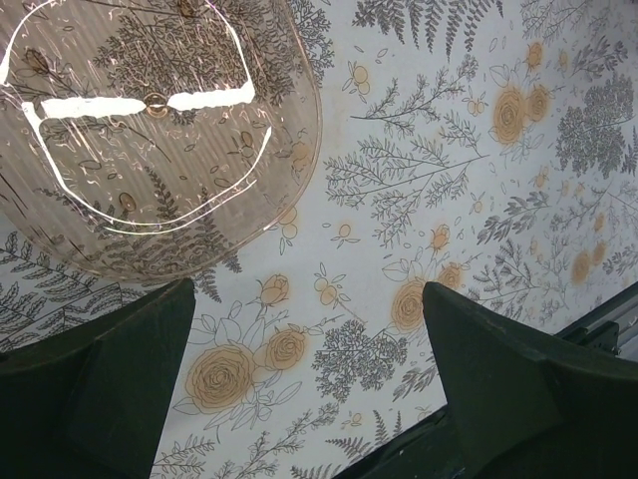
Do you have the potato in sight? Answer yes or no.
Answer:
no
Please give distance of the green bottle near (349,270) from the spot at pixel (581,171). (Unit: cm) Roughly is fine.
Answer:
can't see any green bottle
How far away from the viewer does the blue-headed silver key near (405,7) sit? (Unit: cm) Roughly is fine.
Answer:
no blue-headed silver key visible
